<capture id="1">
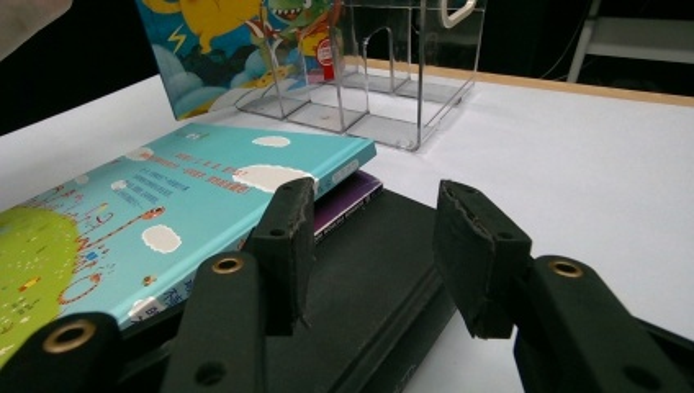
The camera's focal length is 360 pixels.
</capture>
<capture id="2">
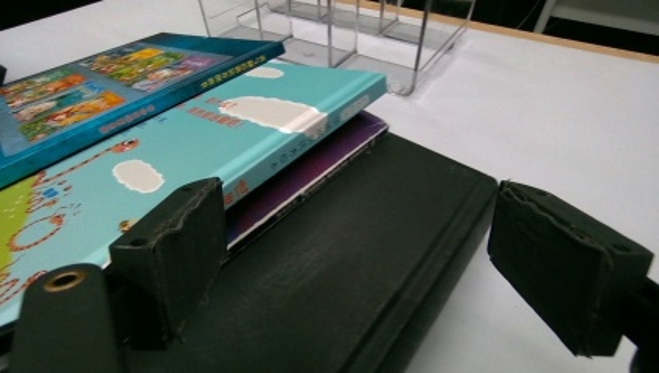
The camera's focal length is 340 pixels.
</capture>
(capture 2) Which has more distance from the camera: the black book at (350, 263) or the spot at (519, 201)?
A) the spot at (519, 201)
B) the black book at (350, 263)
B

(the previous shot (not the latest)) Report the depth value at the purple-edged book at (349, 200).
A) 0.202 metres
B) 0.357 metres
A

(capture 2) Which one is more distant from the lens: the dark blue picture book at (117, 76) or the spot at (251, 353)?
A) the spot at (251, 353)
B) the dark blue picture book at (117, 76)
B

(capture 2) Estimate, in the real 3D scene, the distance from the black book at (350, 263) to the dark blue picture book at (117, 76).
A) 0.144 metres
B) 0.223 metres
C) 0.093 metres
B

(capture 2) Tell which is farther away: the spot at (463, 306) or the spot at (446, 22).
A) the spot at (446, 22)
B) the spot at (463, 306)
A

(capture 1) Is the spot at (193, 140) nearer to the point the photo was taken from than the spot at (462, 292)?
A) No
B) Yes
A

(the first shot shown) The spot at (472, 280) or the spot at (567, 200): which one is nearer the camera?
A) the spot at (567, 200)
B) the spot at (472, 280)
B

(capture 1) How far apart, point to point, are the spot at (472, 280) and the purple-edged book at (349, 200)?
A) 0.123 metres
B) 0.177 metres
A

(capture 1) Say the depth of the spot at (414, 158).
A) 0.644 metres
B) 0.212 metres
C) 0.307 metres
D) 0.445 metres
C

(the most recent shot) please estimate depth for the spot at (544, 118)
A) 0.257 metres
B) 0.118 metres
A

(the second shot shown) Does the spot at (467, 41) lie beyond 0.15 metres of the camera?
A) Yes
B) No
A

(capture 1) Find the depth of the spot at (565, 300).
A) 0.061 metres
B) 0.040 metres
A

